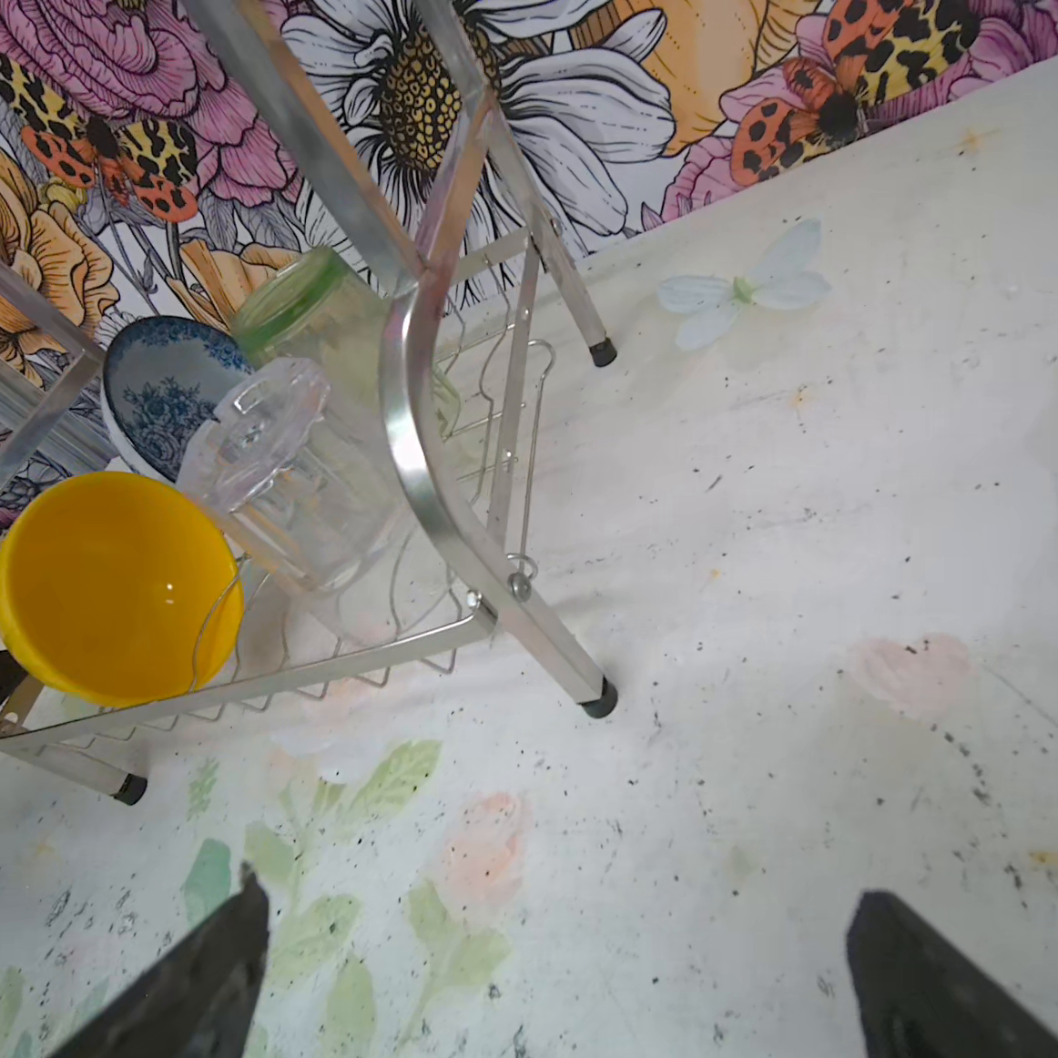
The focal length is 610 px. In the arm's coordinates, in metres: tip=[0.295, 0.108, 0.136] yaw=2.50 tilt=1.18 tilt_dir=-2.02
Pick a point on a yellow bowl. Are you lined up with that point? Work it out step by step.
Yellow bowl: at (116, 566)
Going straight down, the gripper lands at: (736, 1010)
Gap right in the image: about -0.281 m
Gap up in the image: about 0.199 m
Image right, in the arm's axes = (cos(yaw), sin(yaw)) = (cos(2.50), sin(2.50)) = (-0.801, 0.598)
Image up, in the arm's axes = (-sin(yaw), cos(yaw)) = (-0.598, -0.801)
Move = gap right * image right + gap up * image up = -0.281 * (-0.801, 0.598) + 0.199 * (-0.598, -0.801) = (0.106, -0.327) m
Target = tip + move = (0.295, 0.108) + (0.106, -0.327) = (0.401, -0.219) m
Distance to move = sqrt(0.106^2 + (-0.327)^2) = 0.344 m
Lined up (within 0.02 m)? 0.344 >= 0.02, so no
